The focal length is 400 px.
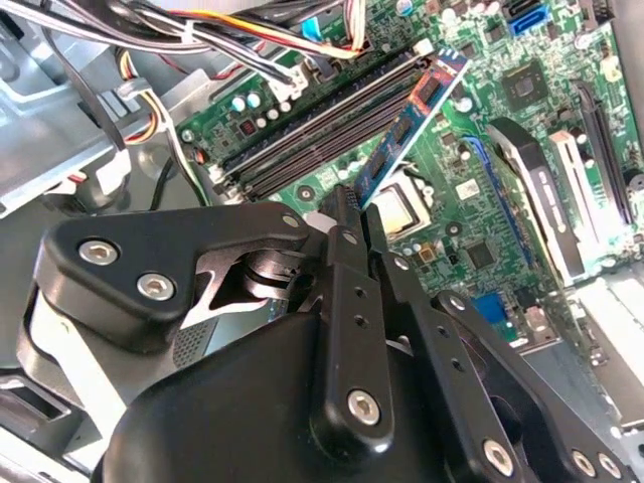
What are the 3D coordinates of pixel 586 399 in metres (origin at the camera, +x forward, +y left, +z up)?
(0.233, -0.157, -0.096)

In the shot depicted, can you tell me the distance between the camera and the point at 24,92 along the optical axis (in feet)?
0.745

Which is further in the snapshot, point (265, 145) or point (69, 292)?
point (265, 145)

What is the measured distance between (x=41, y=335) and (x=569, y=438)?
0.358 feet

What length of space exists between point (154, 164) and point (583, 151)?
0.916 ft

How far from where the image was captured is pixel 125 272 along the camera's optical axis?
7.2 centimetres

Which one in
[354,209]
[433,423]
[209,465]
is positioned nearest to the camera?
[209,465]

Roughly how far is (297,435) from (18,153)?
0.159 meters

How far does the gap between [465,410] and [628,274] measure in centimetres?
28.2

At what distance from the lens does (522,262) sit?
0.951 feet

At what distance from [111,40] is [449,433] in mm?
196

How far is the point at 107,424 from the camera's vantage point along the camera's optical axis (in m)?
0.067

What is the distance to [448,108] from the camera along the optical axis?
0.781 feet

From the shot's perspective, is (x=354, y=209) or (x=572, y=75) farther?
(x=572, y=75)

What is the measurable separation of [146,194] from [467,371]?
0.272 meters

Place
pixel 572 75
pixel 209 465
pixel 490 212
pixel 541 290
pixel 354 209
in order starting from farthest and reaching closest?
1. pixel 541 290
2. pixel 490 212
3. pixel 572 75
4. pixel 354 209
5. pixel 209 465

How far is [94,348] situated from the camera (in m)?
0.068

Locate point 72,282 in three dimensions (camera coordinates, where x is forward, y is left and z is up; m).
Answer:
(0.067, 0.042, -0.007)

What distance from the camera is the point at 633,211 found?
0.853ft

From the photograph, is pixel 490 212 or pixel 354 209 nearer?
pixel 354 209

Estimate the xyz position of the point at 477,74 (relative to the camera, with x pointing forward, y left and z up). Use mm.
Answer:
(227, -90, 94)

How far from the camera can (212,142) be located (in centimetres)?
26.0

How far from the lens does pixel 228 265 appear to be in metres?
0.099
